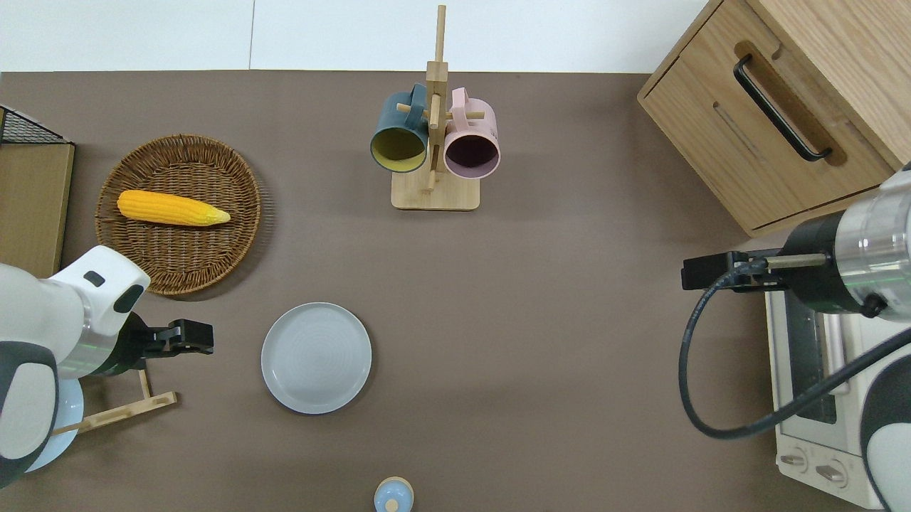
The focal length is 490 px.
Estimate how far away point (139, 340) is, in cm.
52.4
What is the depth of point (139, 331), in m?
0.526
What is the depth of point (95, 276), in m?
0.471
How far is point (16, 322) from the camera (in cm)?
37.7
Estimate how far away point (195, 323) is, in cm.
57.8
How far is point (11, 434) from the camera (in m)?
0.355
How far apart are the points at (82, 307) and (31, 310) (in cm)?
5.6
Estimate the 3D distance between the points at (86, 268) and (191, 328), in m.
0.128
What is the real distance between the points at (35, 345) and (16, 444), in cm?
7.4
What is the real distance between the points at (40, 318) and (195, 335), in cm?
18.2
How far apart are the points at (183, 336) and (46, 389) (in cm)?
17.2
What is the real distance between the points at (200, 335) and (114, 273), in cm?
13.4
